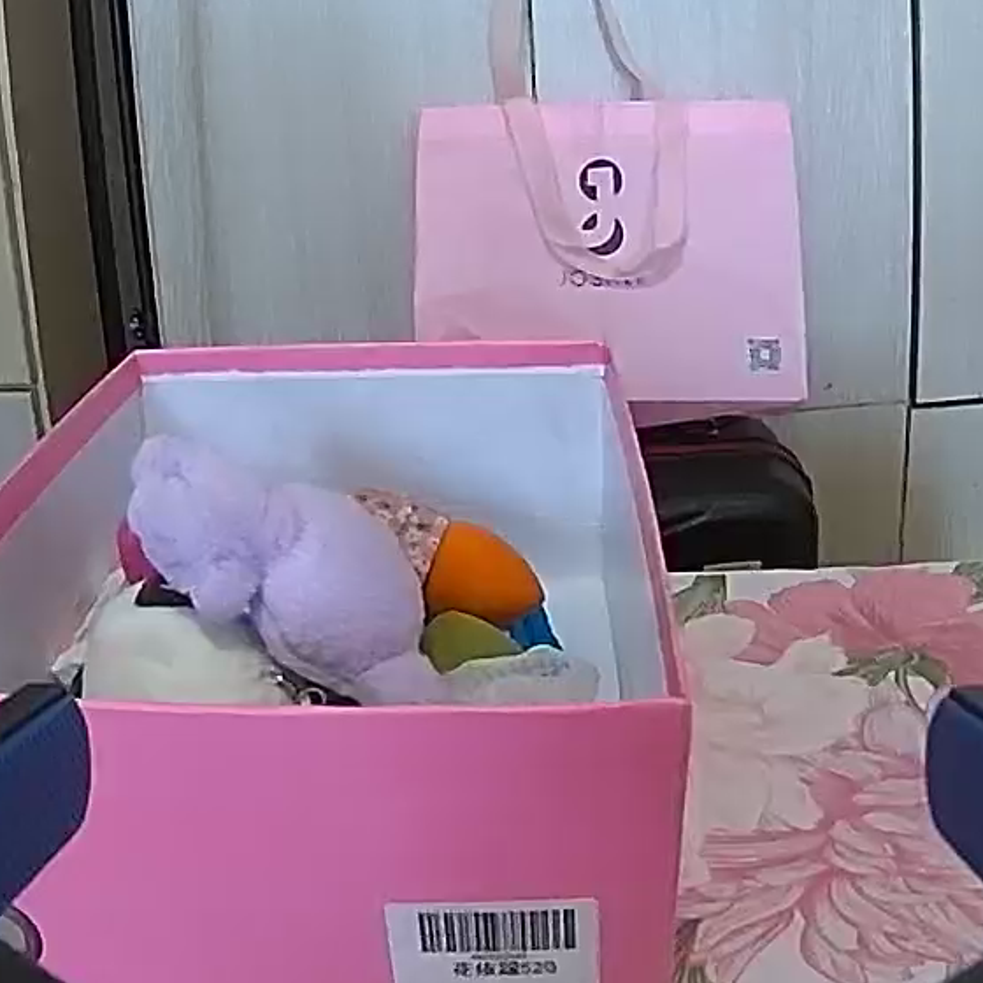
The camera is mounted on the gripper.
In order to be centred horizontally, the pink box at <269, 882> would have to be shifted to the right.
Sliding the pink box at <269, 882> over to the purple plush would move it in the image in this vertical direction: up.
